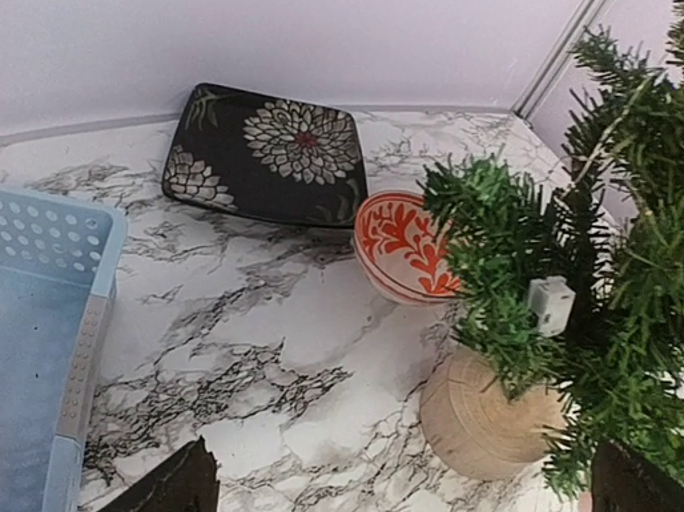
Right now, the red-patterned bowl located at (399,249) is 12.9 inches from the gripper tips.
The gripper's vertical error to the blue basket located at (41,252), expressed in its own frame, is 1.0 inches down.
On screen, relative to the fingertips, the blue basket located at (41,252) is higher.
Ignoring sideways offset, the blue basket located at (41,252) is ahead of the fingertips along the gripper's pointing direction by 6.2 inches.
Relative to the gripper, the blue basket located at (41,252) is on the left.
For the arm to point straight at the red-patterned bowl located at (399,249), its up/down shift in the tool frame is 3.8 inches down.
